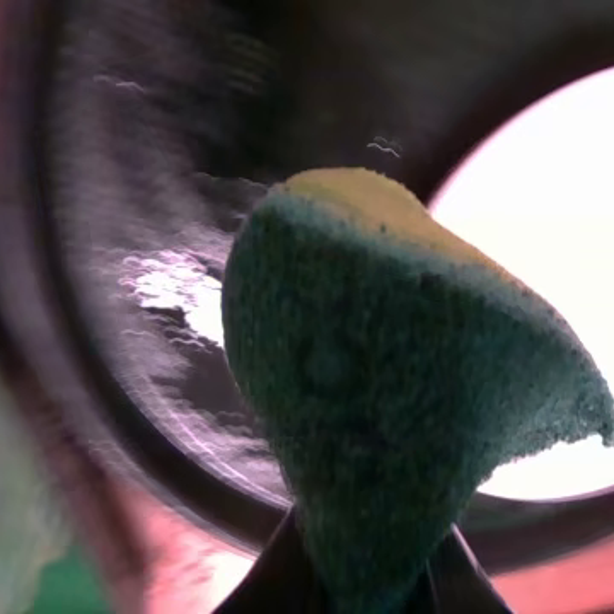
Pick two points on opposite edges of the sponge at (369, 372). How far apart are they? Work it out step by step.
Real size ≈ 3.9 cm
Edges: (272, 447), (504, 270)
Size in the image = √((504 - 272)² + (447 - 270)²) = 292 px
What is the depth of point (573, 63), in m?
0.18
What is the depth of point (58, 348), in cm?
19.0
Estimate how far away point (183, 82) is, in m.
0.16
